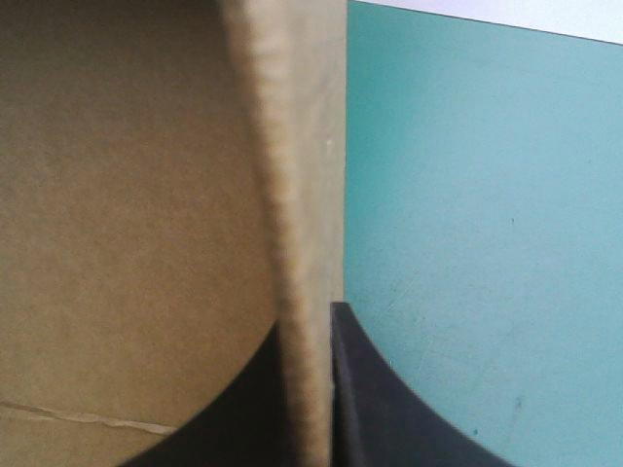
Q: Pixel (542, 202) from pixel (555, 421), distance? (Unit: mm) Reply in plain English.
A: It's about 177 mm.
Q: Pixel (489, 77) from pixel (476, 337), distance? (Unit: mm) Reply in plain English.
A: It's about 262 mm.
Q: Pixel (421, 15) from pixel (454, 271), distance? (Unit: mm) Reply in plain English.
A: It's about 300 mm.
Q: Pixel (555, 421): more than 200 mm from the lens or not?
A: Yes
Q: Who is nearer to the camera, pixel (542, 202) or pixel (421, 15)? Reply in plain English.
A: Pixel (542, 202), it seems.
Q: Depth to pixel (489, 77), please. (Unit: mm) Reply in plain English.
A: Depth: 488 mm.
